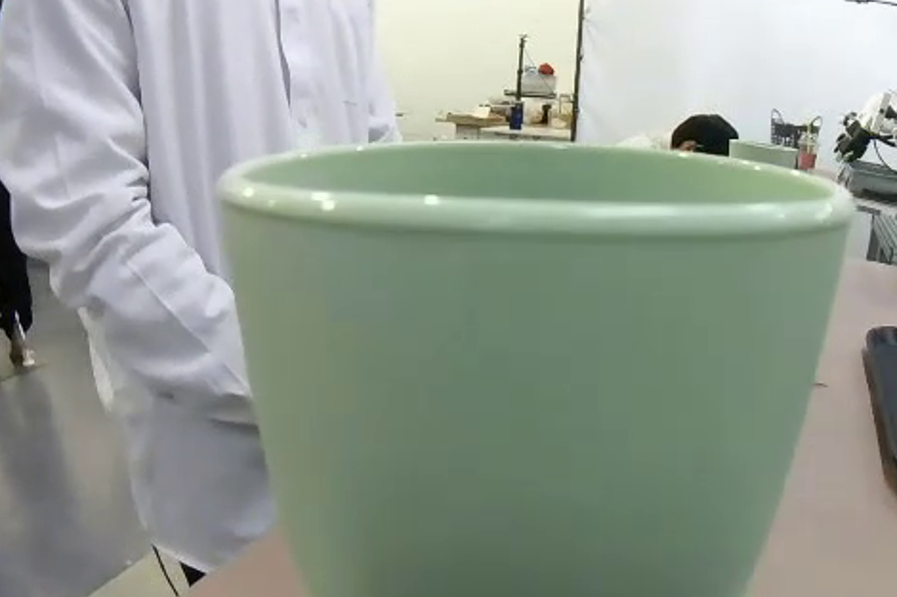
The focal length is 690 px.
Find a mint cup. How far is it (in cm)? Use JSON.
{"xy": [533, 357], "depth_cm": 5.5}
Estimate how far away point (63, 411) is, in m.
2.083
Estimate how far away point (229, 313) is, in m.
0.501
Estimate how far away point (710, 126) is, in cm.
232.1
